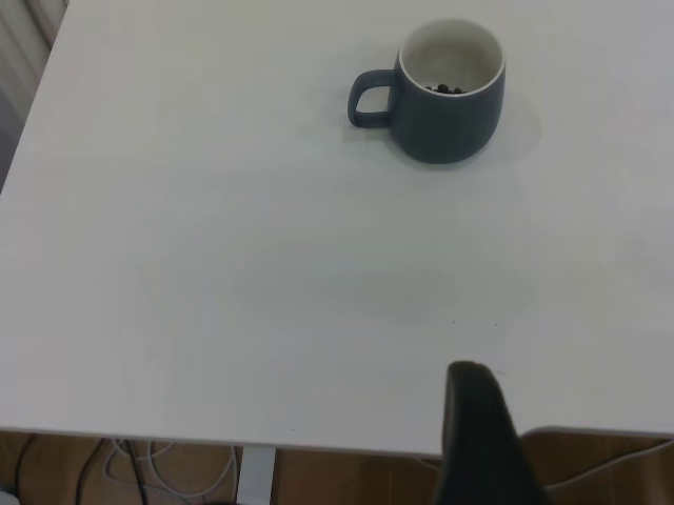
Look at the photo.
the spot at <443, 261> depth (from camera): 51.3 cm
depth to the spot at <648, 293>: 49.5 cm
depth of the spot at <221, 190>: 55.1 cm
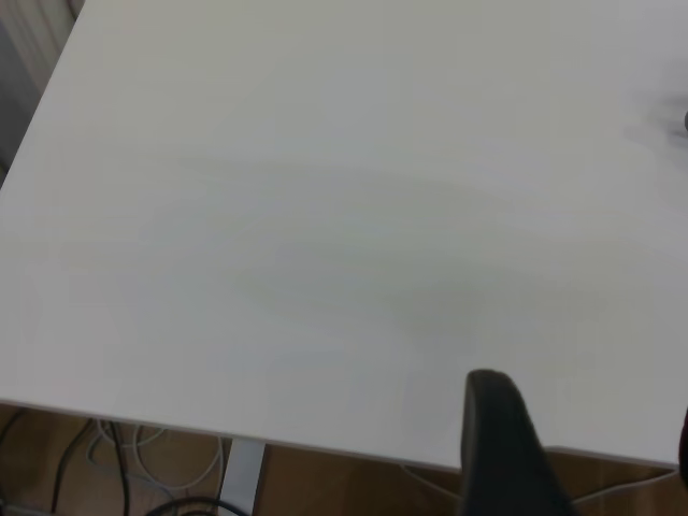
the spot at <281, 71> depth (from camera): 60.1 cm
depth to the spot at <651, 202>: 54.3 cm
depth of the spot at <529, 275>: 51.2 cm
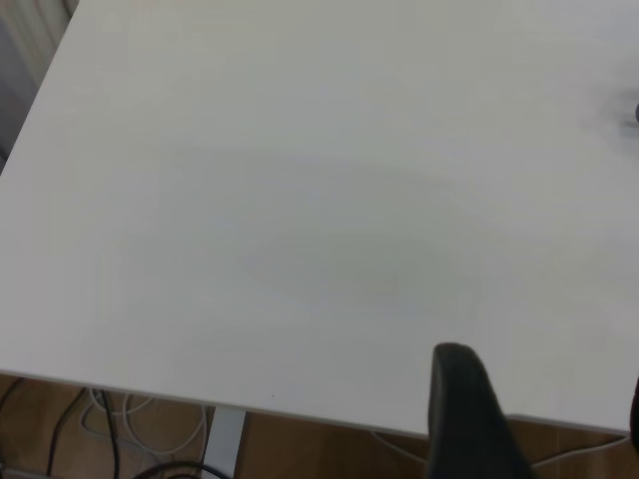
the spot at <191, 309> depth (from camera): 48.7 cm
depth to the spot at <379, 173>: 54.8 cm
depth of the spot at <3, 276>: 49.7 cm
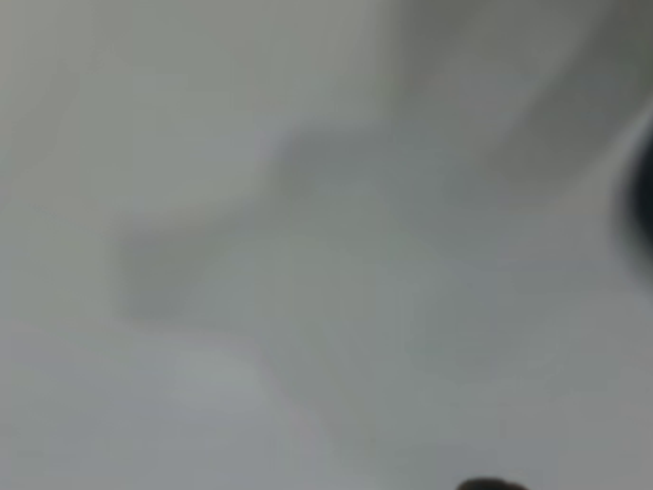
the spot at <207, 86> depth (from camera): 24.0 cm
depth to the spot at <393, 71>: 23.4 cm
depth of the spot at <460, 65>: 23.2 cm
